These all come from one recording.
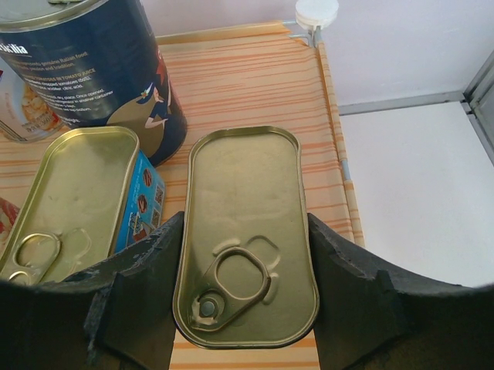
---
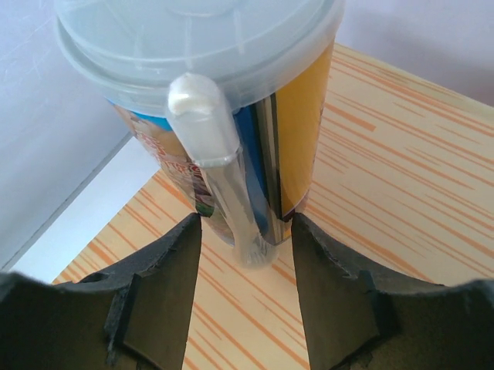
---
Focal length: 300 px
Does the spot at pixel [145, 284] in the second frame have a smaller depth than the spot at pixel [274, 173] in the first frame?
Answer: yes
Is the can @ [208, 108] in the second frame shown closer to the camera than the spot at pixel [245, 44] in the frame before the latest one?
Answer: yes
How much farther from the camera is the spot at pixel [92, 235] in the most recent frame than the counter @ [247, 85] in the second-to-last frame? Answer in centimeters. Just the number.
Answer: 32
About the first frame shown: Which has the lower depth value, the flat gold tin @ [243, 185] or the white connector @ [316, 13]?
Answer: flat gold tin
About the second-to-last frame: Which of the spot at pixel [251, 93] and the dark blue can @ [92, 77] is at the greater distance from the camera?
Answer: spot at pixel [251, 93]
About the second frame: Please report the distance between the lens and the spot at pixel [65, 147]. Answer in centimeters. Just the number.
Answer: 62
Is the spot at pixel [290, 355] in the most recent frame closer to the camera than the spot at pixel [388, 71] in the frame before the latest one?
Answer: yes
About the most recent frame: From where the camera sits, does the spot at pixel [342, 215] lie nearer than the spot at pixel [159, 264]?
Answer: no
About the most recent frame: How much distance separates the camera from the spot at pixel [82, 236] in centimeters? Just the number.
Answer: 57
